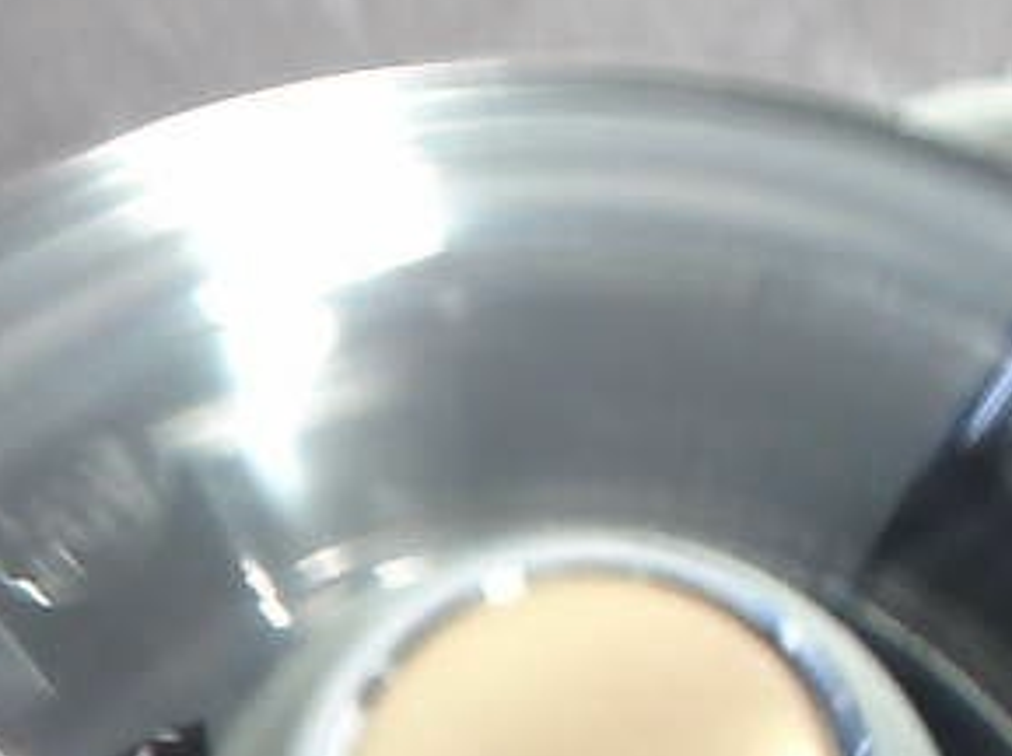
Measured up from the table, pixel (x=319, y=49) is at 0.0cm.
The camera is 31.1cm above the table.
